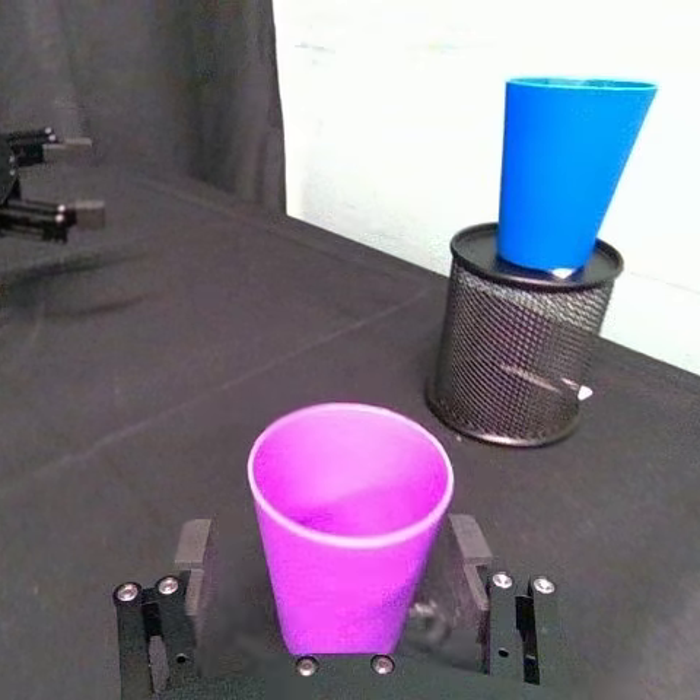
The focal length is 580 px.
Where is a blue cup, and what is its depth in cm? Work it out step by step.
Pixel: (572, 130)
Opposite edges: (570, 269), (581, 81)
Apparent size = sqrt((581 - 570)^2 + (269 - 81)^2) = 188 px
Actual size ≈ 8.3 cm
Depth = focal length * actual size / apparent size = 580 * 8.3 / 188 = 25.6 cm
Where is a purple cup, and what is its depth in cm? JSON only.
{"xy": [352, 481], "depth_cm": 21.0}
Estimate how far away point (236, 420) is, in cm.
32.8
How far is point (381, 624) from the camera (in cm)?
17.7
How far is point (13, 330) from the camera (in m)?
0.418
